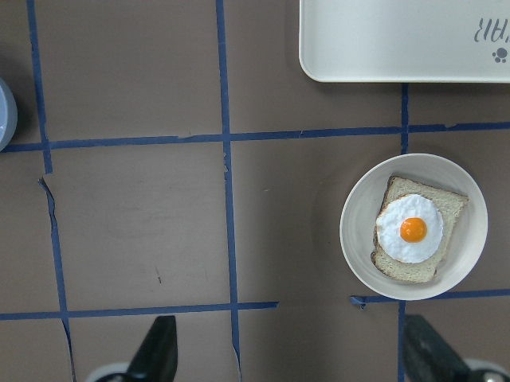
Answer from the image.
[INFO] end effector tip to the plate @ (433, 170) distance: 40.9 centimeters
[INFO] the bread left-right offset from the gripper axis: Right: 24.6 centimeters
[INFO] forward fingertip travel left to the bread: 33.4 centimeters
